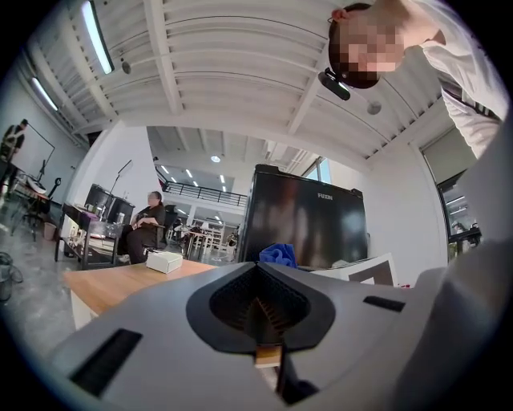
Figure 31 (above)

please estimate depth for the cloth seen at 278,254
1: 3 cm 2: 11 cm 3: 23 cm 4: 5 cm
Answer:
3: 23 cm
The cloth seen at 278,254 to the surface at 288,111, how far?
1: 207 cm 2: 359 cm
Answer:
1: 207 cm
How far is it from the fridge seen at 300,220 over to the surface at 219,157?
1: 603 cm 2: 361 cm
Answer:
1: 603 cm
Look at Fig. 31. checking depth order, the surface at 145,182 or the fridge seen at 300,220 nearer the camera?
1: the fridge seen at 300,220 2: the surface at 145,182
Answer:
1: the fridge seen at 300,220
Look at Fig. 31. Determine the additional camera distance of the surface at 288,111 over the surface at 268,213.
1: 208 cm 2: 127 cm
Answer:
2: 127 cm
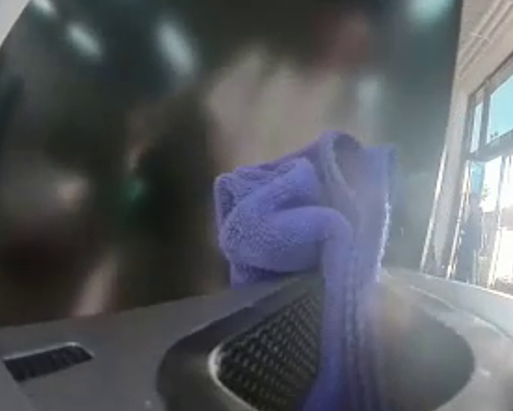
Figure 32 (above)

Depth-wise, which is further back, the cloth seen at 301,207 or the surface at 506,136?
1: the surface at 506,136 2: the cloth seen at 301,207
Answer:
1: the surface at 506,136
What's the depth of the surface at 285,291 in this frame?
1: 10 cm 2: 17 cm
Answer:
1: 10 cm
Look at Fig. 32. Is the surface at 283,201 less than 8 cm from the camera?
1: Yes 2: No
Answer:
2: No
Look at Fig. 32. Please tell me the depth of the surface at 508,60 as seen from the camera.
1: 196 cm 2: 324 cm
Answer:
2: 324 cm
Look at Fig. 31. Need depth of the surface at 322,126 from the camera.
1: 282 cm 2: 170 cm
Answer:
2: 170 cm
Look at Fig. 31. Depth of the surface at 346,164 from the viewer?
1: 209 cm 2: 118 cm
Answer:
1: 209 cm
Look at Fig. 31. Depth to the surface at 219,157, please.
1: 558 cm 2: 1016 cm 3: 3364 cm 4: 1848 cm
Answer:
1: 558 cm
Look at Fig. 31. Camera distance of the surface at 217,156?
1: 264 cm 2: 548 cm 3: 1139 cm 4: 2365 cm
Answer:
2: 548 cm
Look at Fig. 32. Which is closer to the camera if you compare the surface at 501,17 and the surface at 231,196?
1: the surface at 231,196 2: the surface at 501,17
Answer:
1: the surface at 231,196
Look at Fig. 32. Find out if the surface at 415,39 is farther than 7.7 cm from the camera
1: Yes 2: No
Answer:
1: Yes
